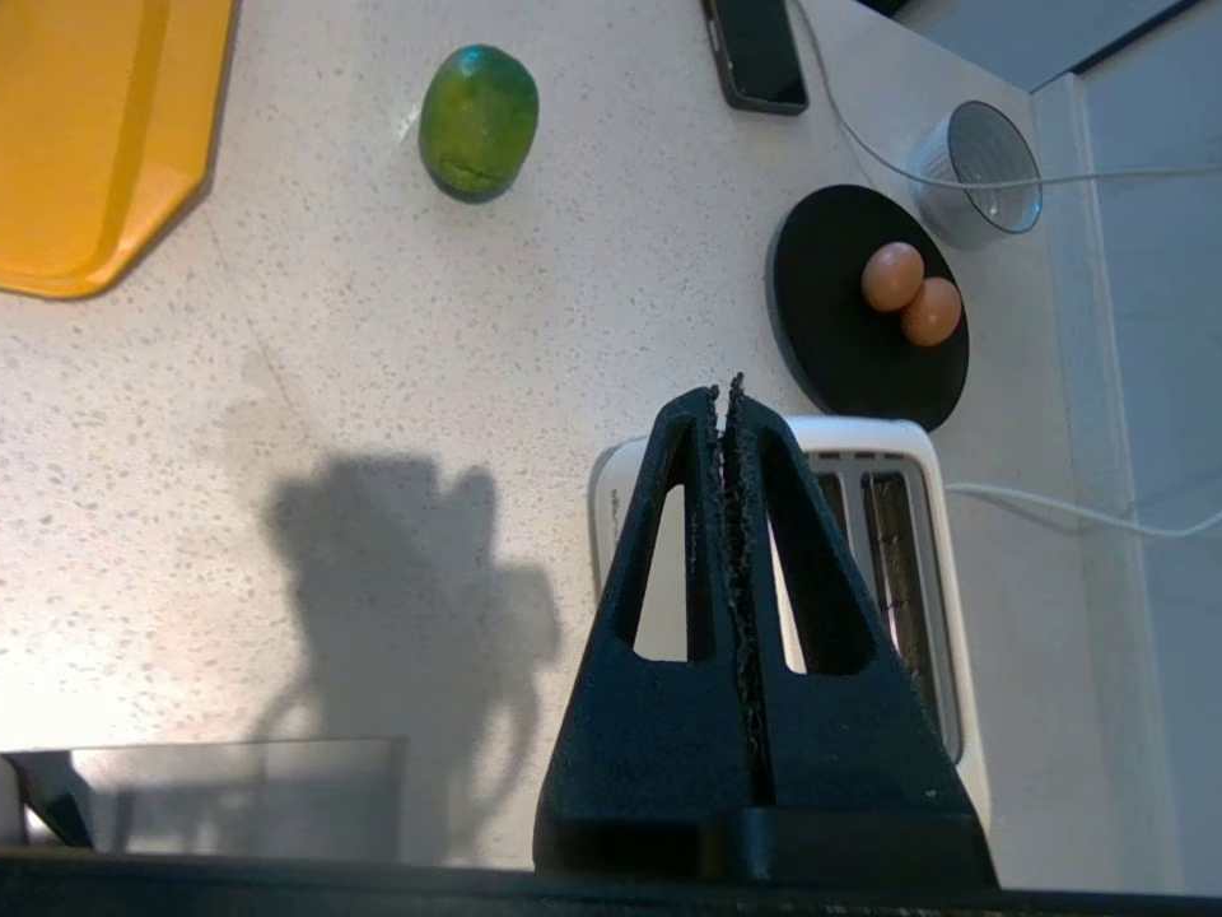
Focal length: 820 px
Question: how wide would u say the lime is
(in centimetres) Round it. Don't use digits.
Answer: six centimetres

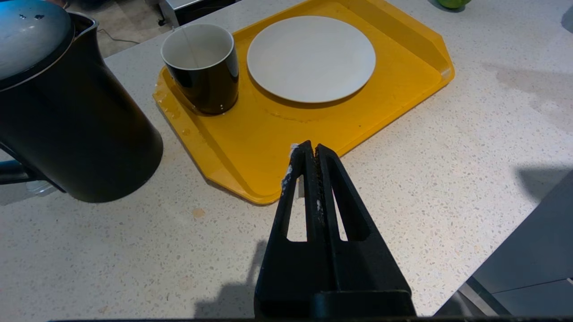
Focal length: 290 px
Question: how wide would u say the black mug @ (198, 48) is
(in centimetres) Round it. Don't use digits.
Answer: eight centimetres

